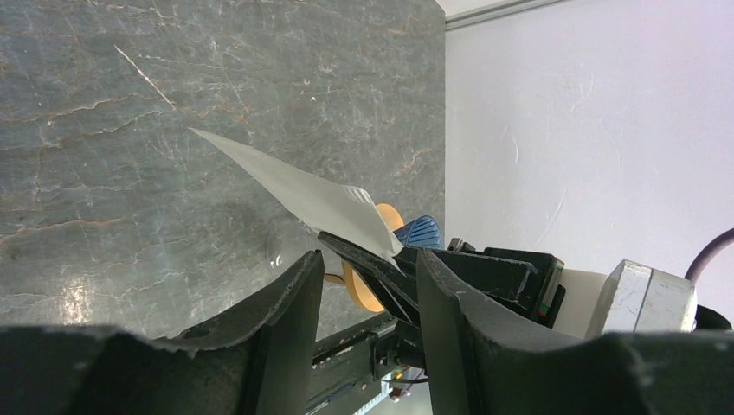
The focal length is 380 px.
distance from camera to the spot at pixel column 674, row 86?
754 mm
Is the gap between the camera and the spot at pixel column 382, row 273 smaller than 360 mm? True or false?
true
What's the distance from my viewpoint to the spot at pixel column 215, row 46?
402 mm
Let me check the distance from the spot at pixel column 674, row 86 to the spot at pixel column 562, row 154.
241 mm
